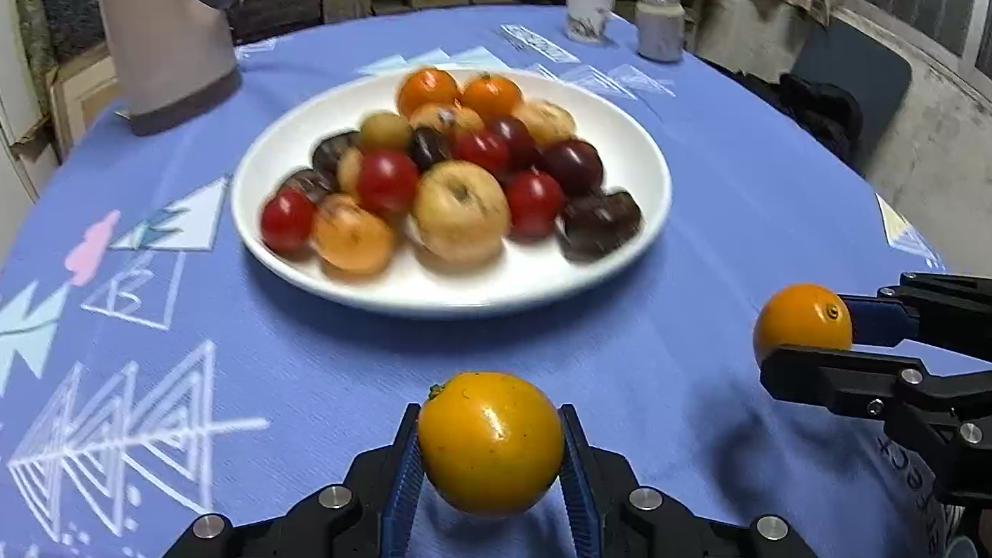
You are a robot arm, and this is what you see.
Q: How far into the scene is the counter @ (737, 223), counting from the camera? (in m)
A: 0.26 m.
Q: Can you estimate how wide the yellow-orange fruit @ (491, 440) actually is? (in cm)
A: 4 cm.
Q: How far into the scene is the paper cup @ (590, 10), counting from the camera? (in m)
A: 0.47 m.
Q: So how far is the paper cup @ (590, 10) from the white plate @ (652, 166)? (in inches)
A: 15 in.
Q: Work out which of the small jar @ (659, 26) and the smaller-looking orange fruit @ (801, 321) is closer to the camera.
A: The smaller-looking orange fruit.
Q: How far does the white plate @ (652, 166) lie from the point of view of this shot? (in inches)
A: 9 in.
